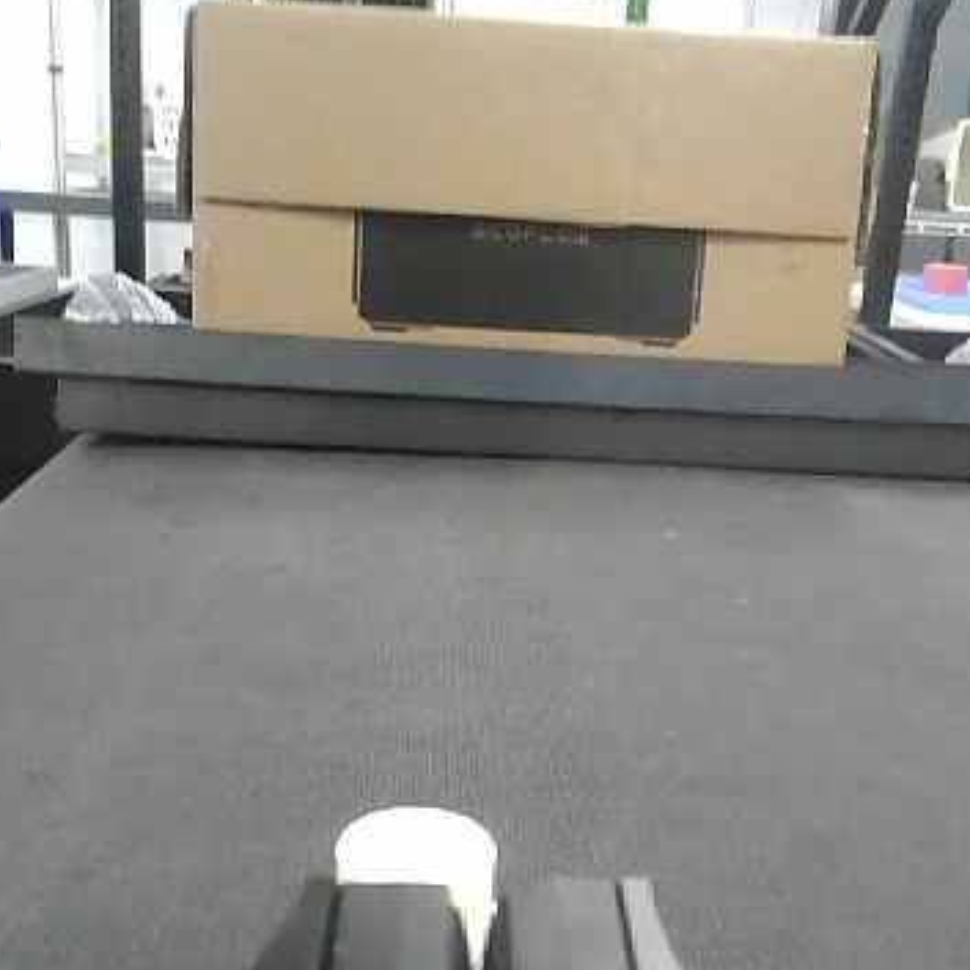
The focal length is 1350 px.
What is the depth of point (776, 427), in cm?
95.9
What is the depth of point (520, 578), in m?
0.722
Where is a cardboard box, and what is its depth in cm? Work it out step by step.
Location: (413, 177)
Endpoints: (185, 162), (857, 204)
Size in the image = sqrt((857 - 185)**2 + (204 - 162)**2) = 673 px
Physical size ~ 47.4 cm
Distance from the camera = focal length * physical size / size in the image = 1350 * 47.4 / 673 = 95.1 cm
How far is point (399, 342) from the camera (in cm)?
94.1
